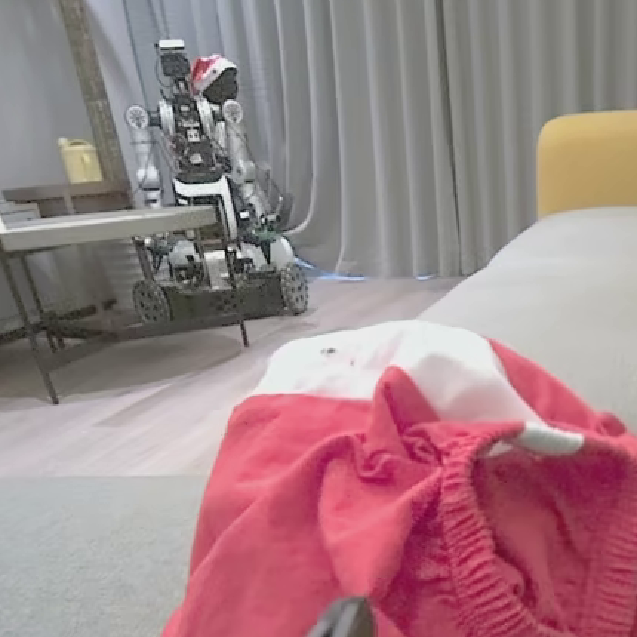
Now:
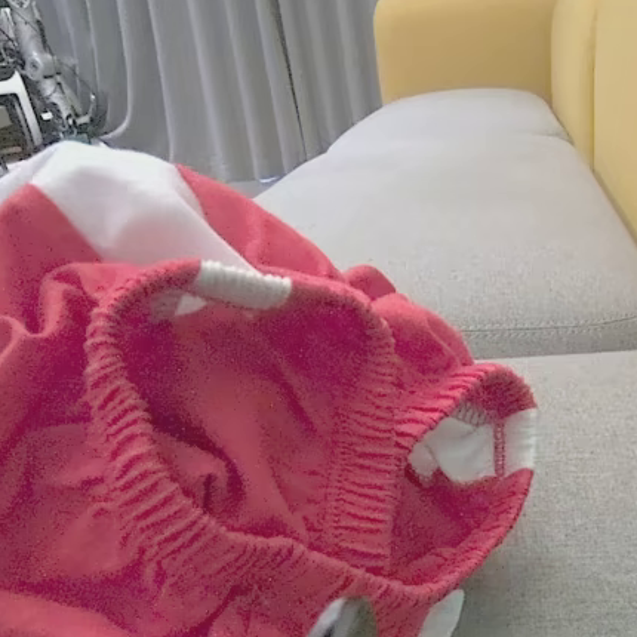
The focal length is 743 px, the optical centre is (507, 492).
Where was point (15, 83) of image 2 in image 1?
[221, 186]
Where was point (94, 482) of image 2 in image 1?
[441, 579]
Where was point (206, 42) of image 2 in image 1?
[382, 154]
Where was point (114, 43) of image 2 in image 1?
[302, 153]
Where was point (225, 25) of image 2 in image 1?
[400, 141]
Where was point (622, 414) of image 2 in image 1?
out of view
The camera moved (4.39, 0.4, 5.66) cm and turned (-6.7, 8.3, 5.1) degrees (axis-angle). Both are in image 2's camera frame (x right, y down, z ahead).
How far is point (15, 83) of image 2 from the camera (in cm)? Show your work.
Same point in image 1: (221, 186)
Lens distortion: too large to triangulate
Depth by eye ≈ 221.4 cm
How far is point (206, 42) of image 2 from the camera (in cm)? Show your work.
Same point in image 1: (382, 154)
Lens distortion: too large to triangulate
Depth by eye ≈ 296.4 cm
